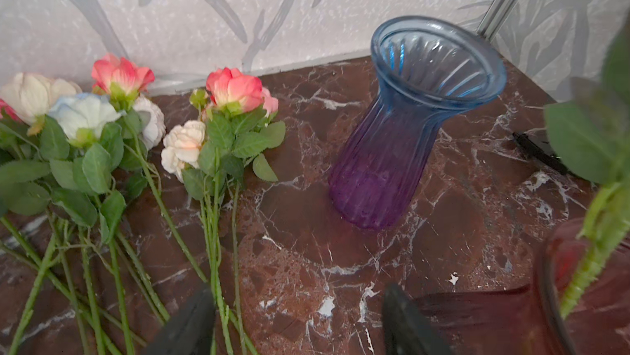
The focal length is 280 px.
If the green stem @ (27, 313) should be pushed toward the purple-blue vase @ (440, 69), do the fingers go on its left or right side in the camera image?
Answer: left
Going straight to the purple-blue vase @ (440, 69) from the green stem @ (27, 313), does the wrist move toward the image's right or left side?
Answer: right
